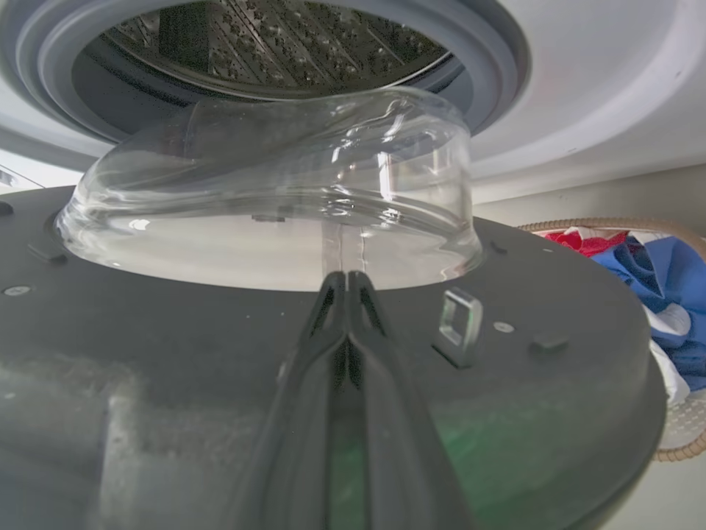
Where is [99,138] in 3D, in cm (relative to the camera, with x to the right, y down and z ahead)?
(-21.6, -10.8, 29.7)

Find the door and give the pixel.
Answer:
[94, 345]

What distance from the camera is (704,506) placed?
17.49 inches

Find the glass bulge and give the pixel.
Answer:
[271,184]

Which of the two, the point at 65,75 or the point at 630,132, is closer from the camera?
the point at 65,75

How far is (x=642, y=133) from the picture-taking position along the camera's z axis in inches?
11.51

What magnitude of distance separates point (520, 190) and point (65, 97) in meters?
0.49

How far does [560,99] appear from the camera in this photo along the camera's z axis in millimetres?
260

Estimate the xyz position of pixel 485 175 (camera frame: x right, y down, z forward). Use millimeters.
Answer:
(154, -105, 429)

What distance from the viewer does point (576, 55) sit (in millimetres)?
205

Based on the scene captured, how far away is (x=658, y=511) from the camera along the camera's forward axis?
49.1 centimetres

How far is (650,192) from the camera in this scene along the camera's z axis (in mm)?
444

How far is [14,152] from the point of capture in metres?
0.29

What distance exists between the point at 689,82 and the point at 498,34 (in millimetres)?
122

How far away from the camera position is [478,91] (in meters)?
0.25

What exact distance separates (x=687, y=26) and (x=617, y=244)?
0.30 m

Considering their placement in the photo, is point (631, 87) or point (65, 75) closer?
point (65, 75)

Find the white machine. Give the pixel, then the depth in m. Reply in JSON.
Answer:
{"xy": [610, 89], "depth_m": 0.233}

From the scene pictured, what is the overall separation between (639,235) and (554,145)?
15.3cm

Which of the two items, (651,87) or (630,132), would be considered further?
(630,132)
